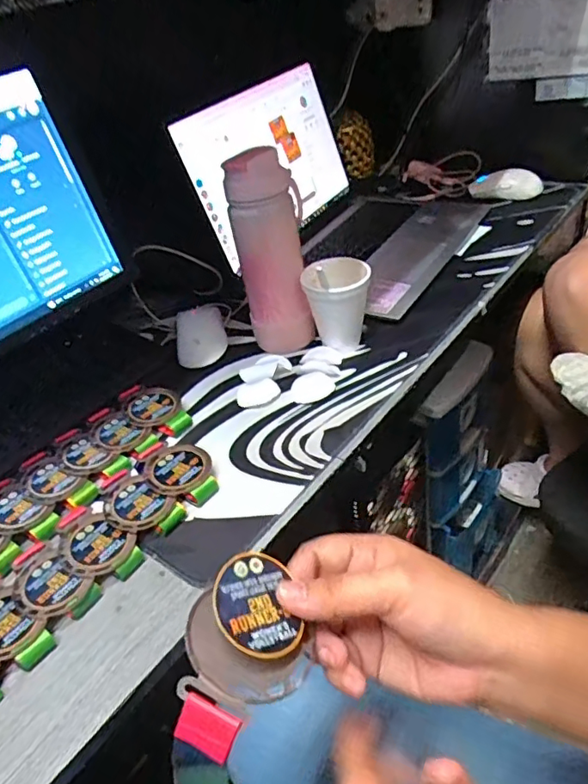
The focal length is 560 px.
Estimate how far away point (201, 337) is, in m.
0.705
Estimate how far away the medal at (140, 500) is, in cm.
50.0
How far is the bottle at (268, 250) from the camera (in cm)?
63.9
